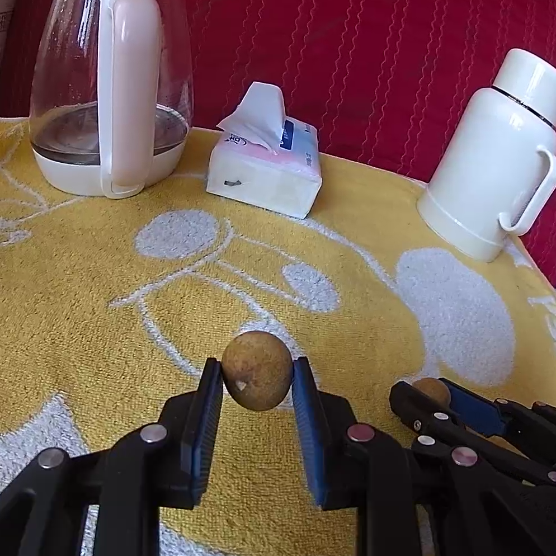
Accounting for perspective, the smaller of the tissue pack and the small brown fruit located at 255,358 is the small brown fruit.
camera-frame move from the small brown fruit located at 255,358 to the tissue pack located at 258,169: 2 mm right, 114 mm up and 155 mm forward
